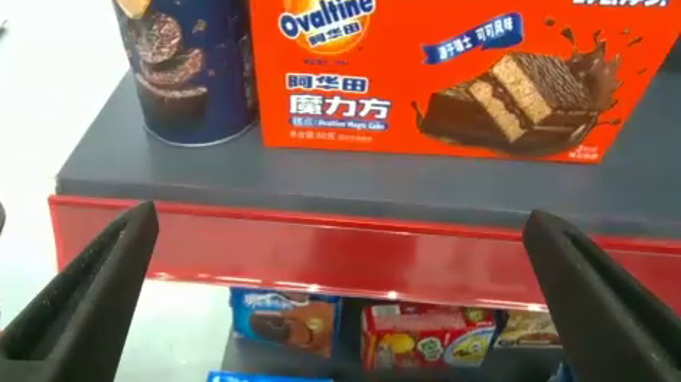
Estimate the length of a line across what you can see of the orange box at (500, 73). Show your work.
Real span ~ 17.8 cm
Edge pixels: (257, 73), (654, 73)
Apparent span = 654 - 257 = 397 px
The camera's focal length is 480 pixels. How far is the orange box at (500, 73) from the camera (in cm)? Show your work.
Depth = focal length * real span / apparent span = 480 * 17.8 / 397 = 21.5 cm
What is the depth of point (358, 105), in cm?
23.5
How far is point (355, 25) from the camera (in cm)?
20.5
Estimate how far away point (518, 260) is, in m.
0.226
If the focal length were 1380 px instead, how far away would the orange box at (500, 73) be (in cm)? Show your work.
Depth = focal length * real span / apparent span = 1380 * 17.8 / 397 = 61.9 cm
